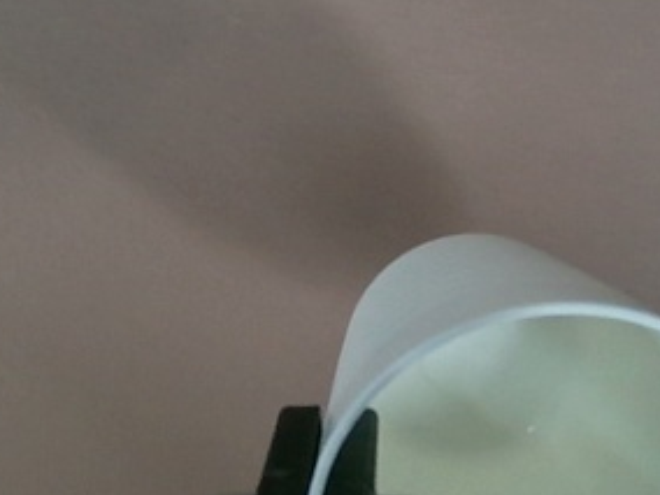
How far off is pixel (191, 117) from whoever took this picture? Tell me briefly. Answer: The depth of pixel (191, 117) is 26.4 centimeters.
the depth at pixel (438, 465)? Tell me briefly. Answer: The estimated depth of pixel (438, 465) from the camera is 22.5 centimeters.
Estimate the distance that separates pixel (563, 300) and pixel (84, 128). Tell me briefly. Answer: Measured in 3D, the distance from pixel (563, 300) to pixel (84, 128) is 17.3 centimeters.
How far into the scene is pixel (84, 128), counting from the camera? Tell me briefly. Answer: Pixel (84, 128) lies at roughly 26.9 centimeters from the camera.
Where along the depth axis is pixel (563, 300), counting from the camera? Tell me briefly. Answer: The estimated depth of pixel (563, 300) from the camera is 14.2 centimeters.
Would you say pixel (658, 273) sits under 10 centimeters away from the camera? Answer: no
